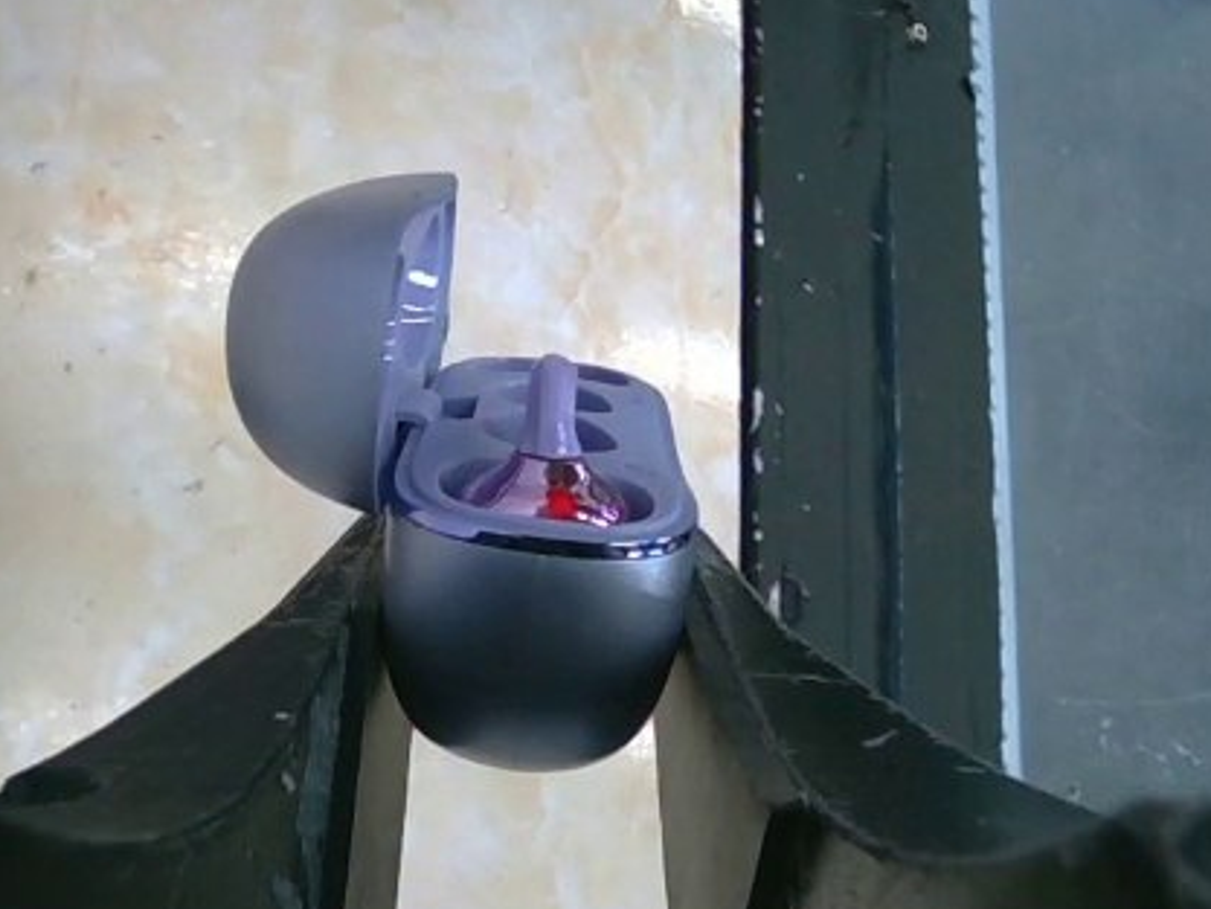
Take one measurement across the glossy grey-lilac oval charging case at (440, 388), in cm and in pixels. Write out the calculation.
True span ≈ 5.5 cm
Edge pixels: (330, 192), (635, 734)
Span in pixels = √((635 - 330)² + (734 - 192)²) = 622 px
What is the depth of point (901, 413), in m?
0.444
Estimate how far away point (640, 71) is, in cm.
40.9
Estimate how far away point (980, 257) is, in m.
0.487
